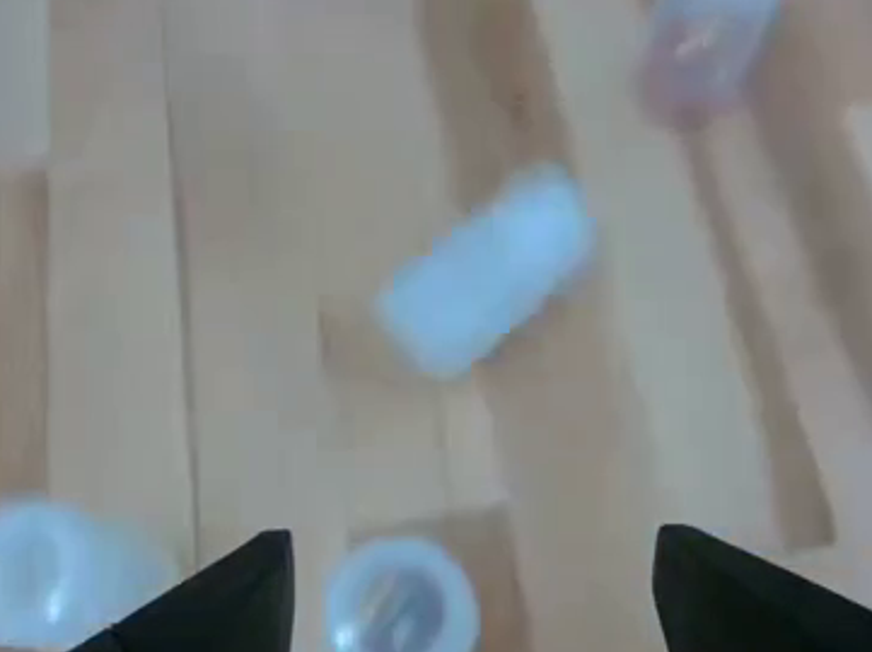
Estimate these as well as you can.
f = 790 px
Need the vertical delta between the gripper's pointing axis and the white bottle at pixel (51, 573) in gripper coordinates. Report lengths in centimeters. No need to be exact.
3 down
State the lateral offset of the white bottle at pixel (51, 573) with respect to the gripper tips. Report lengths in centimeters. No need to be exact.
8 to the left
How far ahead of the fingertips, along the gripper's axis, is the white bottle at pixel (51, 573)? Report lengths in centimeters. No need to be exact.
5
